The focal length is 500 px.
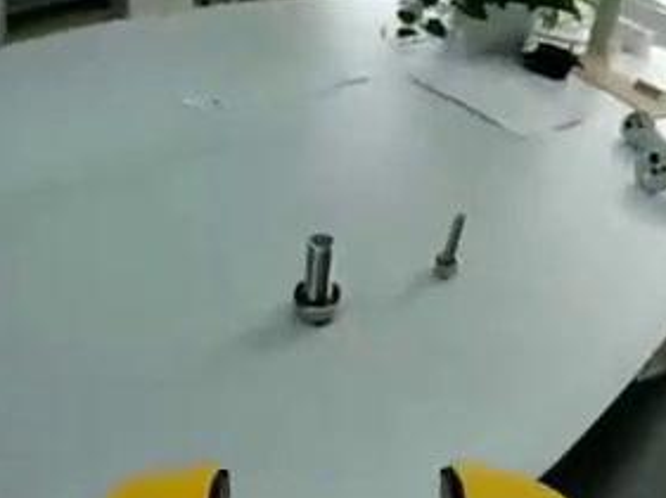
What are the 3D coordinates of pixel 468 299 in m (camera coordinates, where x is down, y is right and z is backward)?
(0.042, 0.111, -0.402)

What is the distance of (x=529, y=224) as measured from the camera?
498 mm

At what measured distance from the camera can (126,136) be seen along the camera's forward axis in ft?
1.87

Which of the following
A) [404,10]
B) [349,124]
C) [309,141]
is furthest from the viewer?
[404,10]

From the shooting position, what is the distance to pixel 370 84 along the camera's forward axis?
75.8 centimetres

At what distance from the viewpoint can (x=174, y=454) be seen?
0.28m

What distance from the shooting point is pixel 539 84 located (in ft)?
2.91

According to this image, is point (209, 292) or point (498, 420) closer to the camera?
point (498, 420)

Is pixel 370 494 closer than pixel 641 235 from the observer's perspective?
Yes

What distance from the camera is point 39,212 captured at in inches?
17.41

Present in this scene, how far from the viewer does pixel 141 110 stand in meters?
0.63

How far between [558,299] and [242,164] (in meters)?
0.35

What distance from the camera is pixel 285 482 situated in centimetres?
27.1

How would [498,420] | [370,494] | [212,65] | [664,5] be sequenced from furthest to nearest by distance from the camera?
1. [664,5]
2. [212,65]
3. [498,420]
4. [370,494]

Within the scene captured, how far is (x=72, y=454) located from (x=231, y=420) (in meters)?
0.11

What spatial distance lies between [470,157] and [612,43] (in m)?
0.87

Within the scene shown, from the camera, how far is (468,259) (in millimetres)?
444

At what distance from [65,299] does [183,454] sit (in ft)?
0.56

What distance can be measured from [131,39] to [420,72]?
57.1 cm

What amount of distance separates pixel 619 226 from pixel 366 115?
0.36 meters

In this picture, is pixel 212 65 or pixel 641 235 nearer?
pixel 641 235

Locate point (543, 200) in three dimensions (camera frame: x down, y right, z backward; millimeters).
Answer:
(-56, 242, -539)

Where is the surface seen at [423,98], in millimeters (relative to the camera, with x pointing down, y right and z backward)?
(-231, 139, -739)
